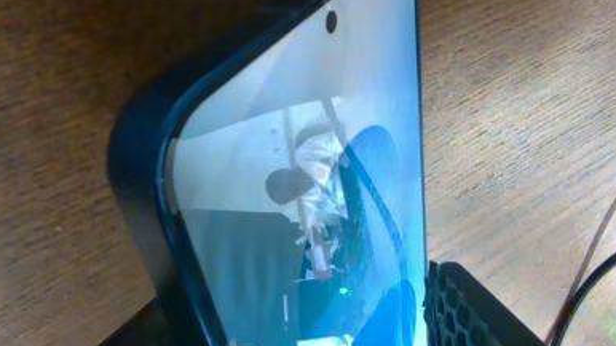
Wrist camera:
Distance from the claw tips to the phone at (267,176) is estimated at 0.03 m.
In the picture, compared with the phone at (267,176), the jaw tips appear lower.
